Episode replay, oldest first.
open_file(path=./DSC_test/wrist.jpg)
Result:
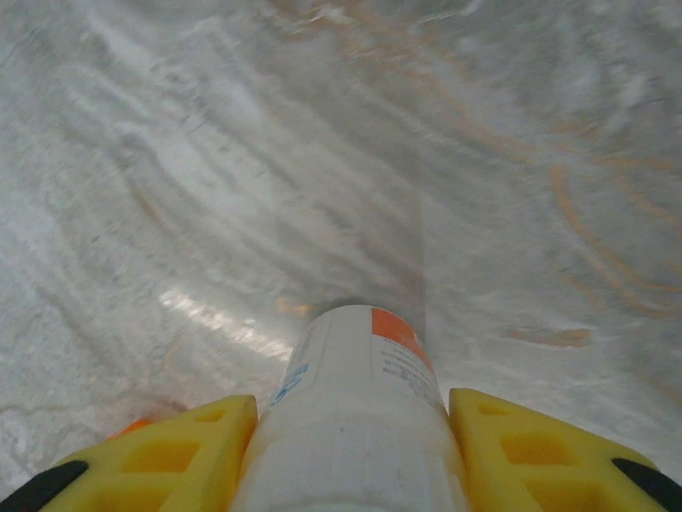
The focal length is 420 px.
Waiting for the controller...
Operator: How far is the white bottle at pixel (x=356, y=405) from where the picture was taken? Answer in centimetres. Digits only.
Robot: 7.2
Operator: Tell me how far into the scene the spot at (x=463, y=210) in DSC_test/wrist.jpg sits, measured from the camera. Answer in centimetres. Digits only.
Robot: 12.4
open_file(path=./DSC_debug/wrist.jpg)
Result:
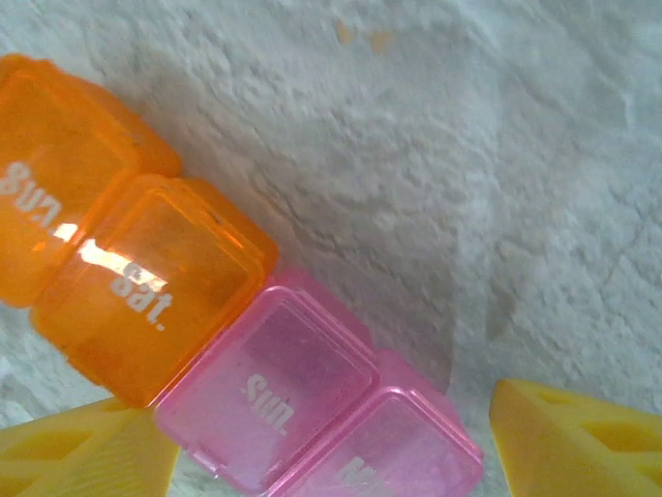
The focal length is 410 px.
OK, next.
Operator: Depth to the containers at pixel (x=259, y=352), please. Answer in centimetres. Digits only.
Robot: 7.2
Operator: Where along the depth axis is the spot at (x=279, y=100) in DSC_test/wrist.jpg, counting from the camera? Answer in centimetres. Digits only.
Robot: 12.9
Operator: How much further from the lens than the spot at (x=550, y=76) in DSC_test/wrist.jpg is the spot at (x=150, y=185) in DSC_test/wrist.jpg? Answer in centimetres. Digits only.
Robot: 2.8
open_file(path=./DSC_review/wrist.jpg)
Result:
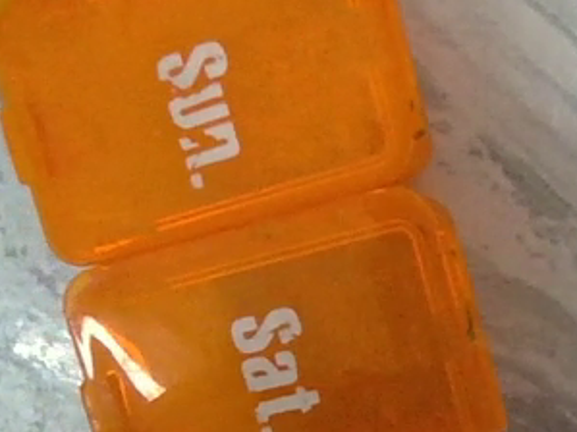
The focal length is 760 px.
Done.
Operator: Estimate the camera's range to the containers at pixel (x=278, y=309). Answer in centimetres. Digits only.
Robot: 7.2
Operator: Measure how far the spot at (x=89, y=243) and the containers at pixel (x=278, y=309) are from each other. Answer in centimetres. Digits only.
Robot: 2.0
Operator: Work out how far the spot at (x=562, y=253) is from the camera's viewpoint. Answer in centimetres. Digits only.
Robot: 8.7
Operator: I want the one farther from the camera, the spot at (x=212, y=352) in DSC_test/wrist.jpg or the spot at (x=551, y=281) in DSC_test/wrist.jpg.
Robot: spot at (x=212, y=352) in DSC_test/wrist.jpg
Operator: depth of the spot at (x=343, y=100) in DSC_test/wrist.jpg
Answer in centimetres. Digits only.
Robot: 12.5
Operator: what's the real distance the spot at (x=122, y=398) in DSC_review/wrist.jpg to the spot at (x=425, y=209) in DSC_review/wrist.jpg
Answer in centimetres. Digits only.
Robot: 3.6
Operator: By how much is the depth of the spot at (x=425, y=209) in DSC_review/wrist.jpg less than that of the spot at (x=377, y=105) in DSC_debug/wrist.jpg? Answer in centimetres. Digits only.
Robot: 2.0
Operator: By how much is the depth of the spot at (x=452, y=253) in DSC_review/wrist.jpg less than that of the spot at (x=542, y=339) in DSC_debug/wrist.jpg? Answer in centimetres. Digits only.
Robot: 2.8
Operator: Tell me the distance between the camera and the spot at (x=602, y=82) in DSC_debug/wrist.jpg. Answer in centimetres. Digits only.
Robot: 8.5
